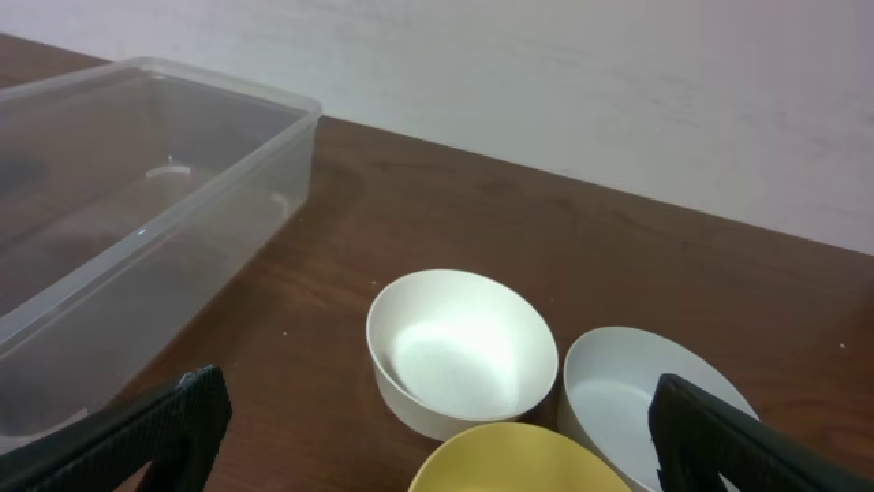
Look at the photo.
fingertips to the yellow cup located at (508, 457): right: 3.9 centimeters / down: 12.8 centimeters / forward: 9.4 centimeters
the white bowl located at (459, 336) L/R of the fingertips: right
the container located at (156, 149) side relative to gripper (left/right): left
the container located at (156, 149) offset from the gripper tips along pointing direction: 35.2 centimeters
